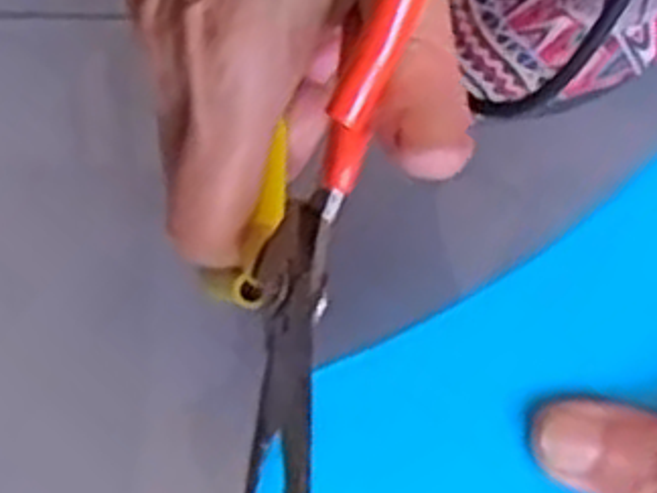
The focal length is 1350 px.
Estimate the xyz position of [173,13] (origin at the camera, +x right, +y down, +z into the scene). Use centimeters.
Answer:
(-3.5, -5.2, 29.9)

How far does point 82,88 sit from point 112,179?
42 mm

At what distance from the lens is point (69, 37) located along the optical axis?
1.583ft

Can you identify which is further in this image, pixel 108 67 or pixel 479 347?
pixel 108 67

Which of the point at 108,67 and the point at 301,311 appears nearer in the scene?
the point at 301,311

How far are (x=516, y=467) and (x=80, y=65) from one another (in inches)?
10.38

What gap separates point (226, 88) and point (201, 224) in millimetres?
32

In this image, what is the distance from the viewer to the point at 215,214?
298mm

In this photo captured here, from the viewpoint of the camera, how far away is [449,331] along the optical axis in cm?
27.2

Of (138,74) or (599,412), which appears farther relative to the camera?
(138,74)

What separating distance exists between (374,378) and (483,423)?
0.02 m

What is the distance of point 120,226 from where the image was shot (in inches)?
17.12

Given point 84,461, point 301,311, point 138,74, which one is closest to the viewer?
point 301,311

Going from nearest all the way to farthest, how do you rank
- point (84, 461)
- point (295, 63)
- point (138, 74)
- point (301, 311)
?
1. point (301, 311)
2. point (295, 63)
3. point (84, 461)
4. point (138, 74)

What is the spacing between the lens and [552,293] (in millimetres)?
282

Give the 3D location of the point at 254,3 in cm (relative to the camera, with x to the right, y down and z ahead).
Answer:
(-1.6, -5.1, 28.3)

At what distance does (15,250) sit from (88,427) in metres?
0.07

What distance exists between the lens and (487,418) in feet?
0.88

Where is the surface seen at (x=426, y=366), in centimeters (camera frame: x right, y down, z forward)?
(1.9, 2.4, 26.8)

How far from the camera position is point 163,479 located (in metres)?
0.39

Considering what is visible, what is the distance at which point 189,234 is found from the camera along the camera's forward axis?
0.30 m

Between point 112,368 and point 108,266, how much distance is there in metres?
0.04

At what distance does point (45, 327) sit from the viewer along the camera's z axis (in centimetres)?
42.0
